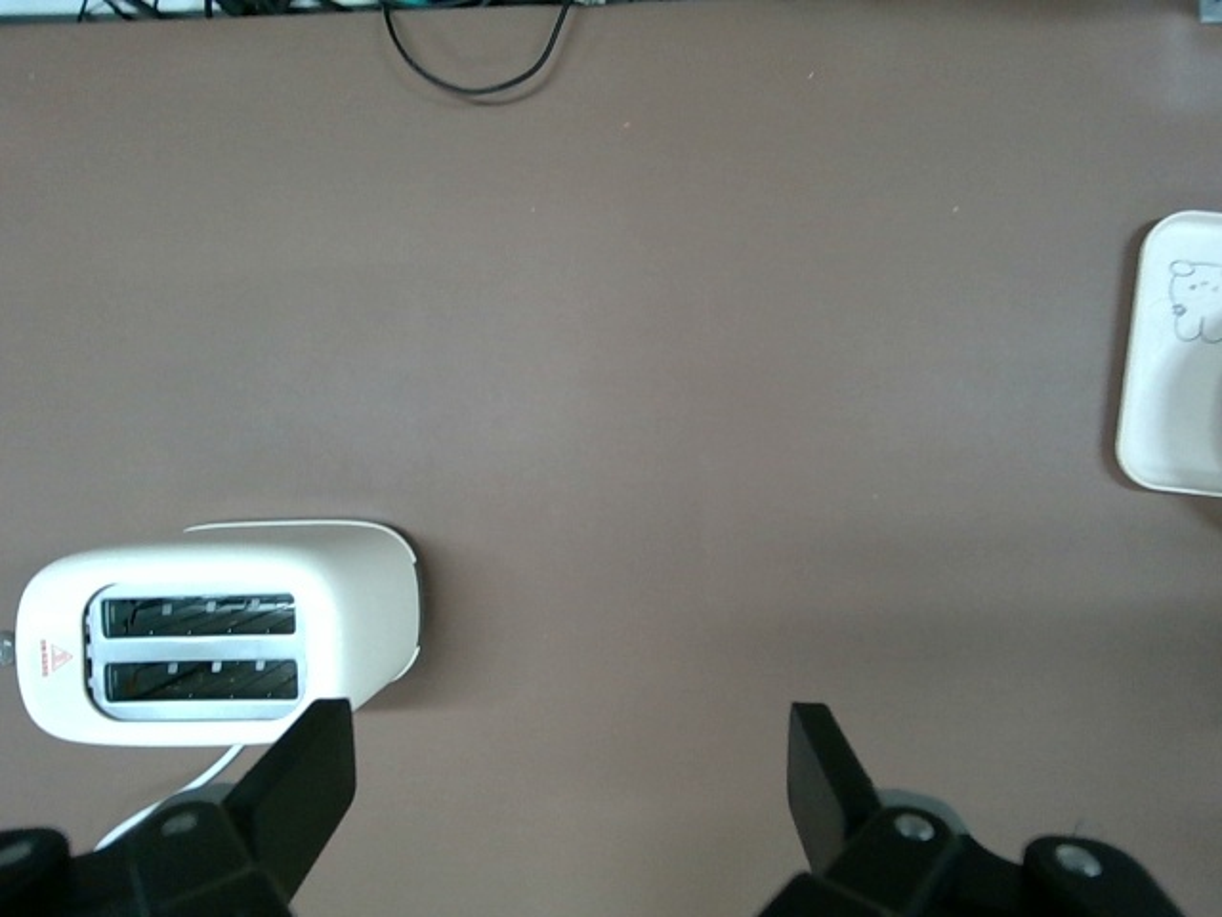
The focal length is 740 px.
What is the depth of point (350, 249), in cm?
62.3
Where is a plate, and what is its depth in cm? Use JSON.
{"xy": [1169, 434], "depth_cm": 58.6}
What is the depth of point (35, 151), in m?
0.635
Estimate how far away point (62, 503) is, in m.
0.635
